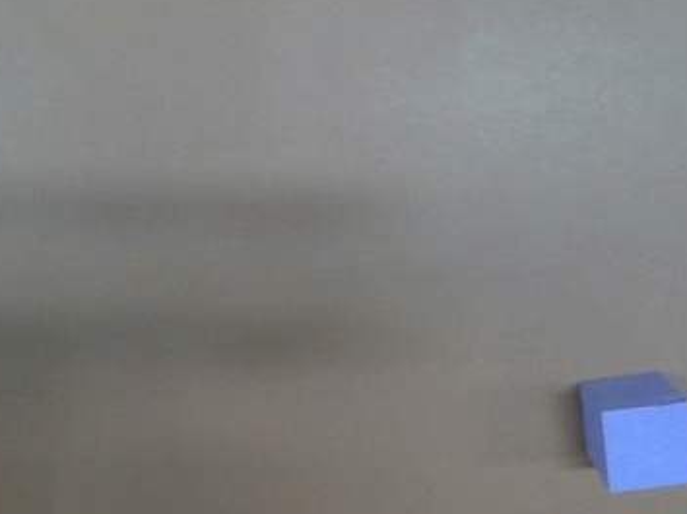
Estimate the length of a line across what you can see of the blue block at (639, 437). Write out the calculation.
Actual size ≈ 8.1 cm
Endpoints: (632, 374), (646, 488)
Size in the image = √((646 - 632)² + (488 - 374)²) = 115 px
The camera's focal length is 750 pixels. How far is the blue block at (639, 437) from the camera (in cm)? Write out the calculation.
Distance = focal length × actual size / size in the image = 750 × 8.1 / 115 = 52.8 cm
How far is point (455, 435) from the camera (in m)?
0.56
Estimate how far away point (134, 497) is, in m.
0.58
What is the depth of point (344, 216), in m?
0.54
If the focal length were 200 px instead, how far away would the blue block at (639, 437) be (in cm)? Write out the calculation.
Distance = focal length × actual size / size in the image = 200 × 8.1 / 115 = 14.1 cm
